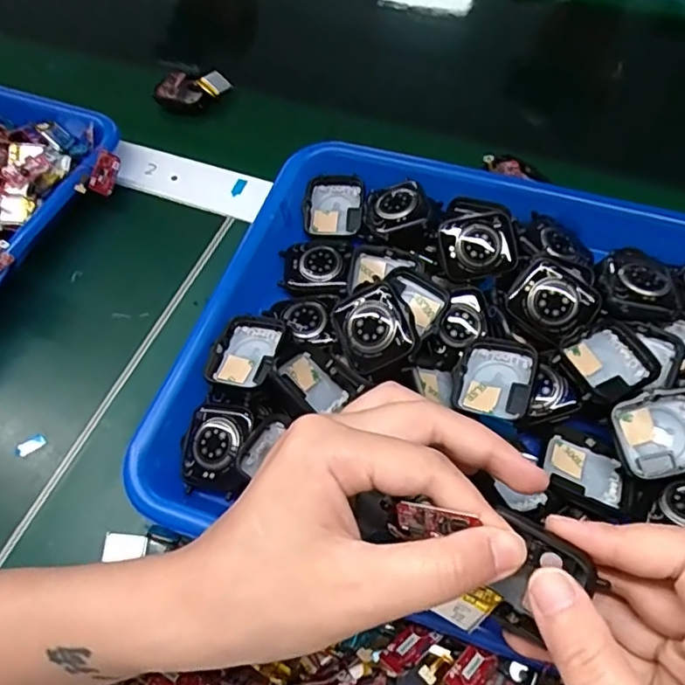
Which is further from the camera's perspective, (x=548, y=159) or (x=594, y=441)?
(x=548, y=159)

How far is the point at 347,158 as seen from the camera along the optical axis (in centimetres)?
35.4

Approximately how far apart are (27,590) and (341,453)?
128 millimetres

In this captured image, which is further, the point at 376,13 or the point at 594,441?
the point at 376,13

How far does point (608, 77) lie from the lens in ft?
3.323

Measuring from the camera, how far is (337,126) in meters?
1.706

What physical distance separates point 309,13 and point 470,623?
5.170ft

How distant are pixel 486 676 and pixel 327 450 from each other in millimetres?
122

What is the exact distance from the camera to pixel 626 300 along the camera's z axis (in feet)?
0.914

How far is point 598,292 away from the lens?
0.285 meters

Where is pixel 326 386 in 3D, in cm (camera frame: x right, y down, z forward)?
(-0.8, 2.2, 28.9)

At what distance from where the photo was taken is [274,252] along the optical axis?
1.092 feet

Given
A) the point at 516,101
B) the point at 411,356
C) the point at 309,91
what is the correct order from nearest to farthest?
the point at 411,356 < the point at 516,101 < the point at 309,91

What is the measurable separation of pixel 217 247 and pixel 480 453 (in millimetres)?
241

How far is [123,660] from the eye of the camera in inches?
7.47

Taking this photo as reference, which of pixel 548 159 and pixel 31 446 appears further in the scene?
pixel 548 159

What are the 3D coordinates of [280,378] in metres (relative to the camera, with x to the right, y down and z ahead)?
(-0.029, 0.017, 0.270)

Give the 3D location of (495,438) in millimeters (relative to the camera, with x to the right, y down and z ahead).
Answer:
(56, 35, 208)

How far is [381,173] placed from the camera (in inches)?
13.64

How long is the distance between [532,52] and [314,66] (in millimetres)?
759

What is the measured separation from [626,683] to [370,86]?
1.759 metres

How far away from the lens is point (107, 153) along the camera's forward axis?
0.380 metres

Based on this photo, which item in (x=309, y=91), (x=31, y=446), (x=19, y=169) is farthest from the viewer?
(x=309, y=91)
